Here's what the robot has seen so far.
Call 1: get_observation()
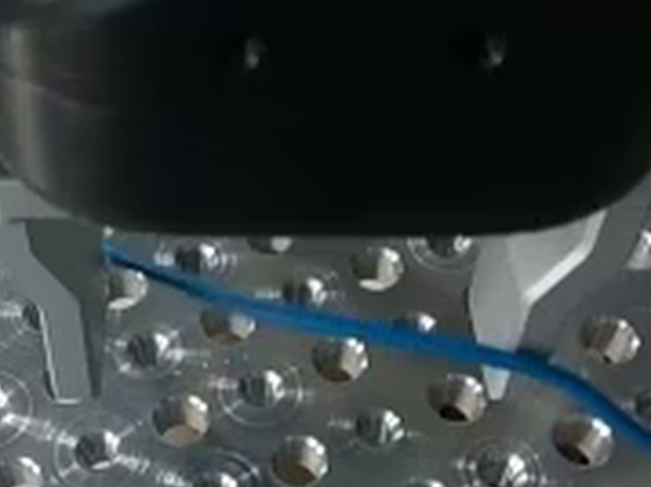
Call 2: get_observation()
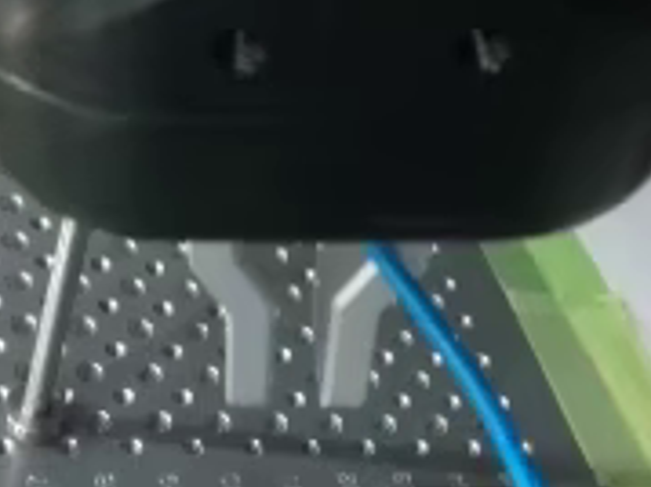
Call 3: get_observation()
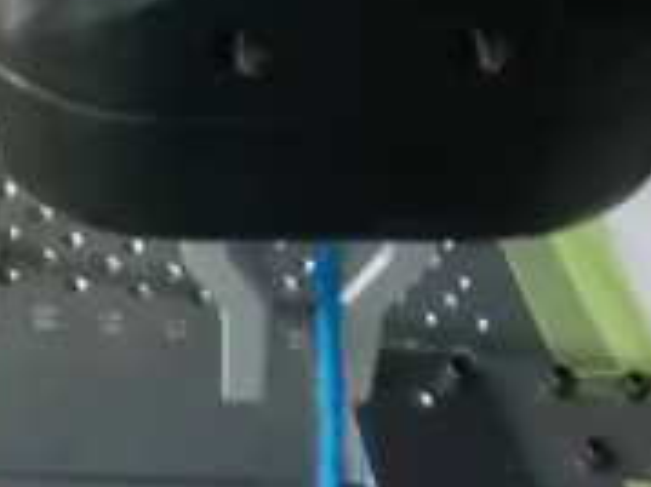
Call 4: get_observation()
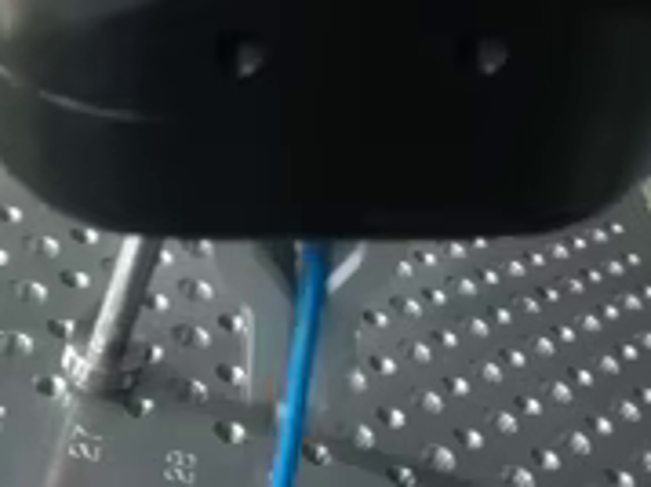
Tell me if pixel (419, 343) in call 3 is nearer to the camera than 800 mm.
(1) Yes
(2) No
1
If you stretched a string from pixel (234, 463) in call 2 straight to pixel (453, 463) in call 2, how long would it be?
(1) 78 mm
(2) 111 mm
1
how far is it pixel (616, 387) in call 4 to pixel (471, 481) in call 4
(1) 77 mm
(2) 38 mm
1
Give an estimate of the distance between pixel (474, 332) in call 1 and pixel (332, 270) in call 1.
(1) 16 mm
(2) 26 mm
2
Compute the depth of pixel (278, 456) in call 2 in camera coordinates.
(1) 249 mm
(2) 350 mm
2
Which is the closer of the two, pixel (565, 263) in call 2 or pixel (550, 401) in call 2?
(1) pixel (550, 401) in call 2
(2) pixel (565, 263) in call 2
1
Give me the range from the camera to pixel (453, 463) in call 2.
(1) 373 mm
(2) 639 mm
1
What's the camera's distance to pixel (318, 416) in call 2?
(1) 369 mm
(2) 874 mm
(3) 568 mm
1
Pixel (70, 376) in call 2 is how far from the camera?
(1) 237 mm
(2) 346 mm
2
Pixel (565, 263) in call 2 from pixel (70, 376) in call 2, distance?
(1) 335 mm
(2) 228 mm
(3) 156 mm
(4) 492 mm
2
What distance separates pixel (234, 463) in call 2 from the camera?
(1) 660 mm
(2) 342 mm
2
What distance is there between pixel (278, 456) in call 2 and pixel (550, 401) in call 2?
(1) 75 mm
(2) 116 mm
2
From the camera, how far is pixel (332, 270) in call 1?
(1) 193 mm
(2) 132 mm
1
